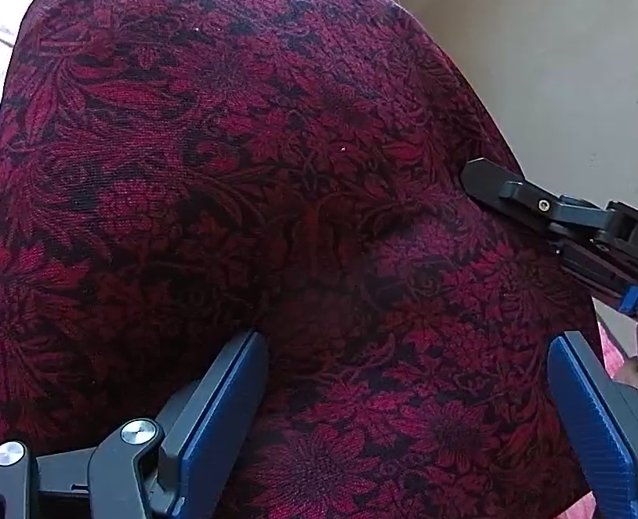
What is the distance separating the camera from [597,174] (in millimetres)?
1375

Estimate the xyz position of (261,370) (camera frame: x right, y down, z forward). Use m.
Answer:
(-0.015, 0.028, 0.120)

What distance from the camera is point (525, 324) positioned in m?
0.145

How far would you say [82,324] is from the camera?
0.328 ft

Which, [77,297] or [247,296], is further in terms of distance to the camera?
[247,296]

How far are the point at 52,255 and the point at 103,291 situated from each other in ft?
0.047

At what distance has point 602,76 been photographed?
133.6cm

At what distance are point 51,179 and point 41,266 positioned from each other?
21 millimetres

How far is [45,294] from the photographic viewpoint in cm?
9.7

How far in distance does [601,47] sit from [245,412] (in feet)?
5.669

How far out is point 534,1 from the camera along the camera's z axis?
58.37 inches

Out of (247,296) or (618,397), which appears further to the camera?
(247,296)

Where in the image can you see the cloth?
[263, 226]

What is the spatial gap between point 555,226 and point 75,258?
0.150 metres

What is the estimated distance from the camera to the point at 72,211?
10.0 centimetres

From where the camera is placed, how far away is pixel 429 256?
0.143 meters

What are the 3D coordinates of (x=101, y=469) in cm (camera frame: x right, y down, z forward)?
(-4.0, 3.8, 7.5)

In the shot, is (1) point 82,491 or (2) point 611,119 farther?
(2) point 611,119
